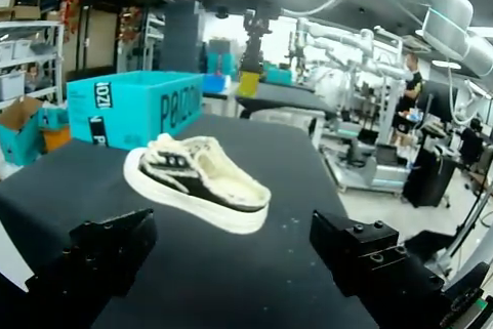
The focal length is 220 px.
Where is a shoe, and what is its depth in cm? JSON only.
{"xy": [189, 175], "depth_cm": 28.1}
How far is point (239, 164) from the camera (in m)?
0.479
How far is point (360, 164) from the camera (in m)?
2.067
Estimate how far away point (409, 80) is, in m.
1.451
